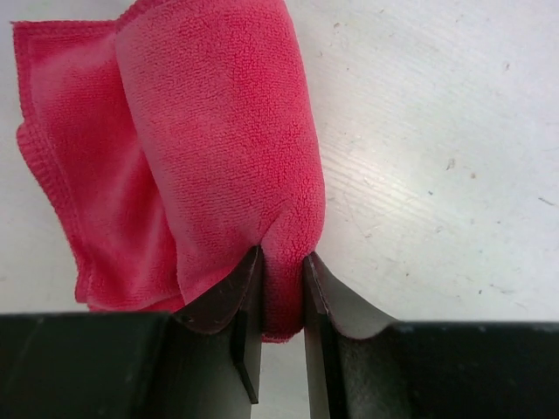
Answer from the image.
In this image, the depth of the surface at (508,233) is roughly 0.201 m.
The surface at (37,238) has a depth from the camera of 0.184 m.
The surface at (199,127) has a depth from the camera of 0.139 m.
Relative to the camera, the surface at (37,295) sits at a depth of 0.185 m.
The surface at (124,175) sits 0.169 m from the camera.
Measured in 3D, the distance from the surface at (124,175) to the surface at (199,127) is 0.057 m.
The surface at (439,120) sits 0.195 m from the camera.
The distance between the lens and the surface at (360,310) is 0.081 m.
